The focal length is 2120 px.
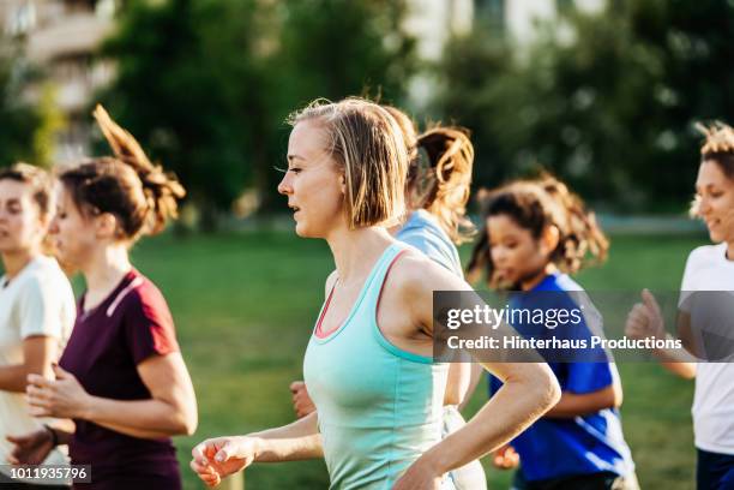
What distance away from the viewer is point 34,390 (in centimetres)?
669

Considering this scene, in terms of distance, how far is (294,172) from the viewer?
5.34 m

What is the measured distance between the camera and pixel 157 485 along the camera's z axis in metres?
7.41

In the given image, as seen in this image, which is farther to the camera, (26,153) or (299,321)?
(26,153)

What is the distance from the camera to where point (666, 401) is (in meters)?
21.2

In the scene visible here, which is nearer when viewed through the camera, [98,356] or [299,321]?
[98,356]

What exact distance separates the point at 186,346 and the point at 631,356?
70.4 ft

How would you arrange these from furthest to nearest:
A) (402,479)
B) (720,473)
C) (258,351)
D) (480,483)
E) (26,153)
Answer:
1. (26,153)
2. (258,351)
3. (720,473)
4. (480,483)
5. (402,479)

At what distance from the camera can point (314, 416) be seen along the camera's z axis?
5949 mm

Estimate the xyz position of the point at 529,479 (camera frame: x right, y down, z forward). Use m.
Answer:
(0.63, 0.91, 8.24)

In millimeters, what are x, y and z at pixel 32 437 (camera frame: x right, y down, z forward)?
(-1244, 717, 7883)

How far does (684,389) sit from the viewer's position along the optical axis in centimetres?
2258

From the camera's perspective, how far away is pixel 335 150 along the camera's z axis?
17.2 feet

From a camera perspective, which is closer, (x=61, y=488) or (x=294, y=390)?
(x=294, y=390)

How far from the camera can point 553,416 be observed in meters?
8.03

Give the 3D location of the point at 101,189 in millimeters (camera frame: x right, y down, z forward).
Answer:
(-997, -209, 7941)

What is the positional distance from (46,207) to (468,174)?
2189mm

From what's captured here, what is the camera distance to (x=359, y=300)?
517 centimetres

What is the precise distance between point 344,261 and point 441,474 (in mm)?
836

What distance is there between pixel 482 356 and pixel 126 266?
3123 millimetres

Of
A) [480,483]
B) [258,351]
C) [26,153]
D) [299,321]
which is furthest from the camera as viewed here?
[26,153]

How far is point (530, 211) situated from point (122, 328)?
2536 mm

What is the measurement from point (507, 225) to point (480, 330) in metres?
4.44
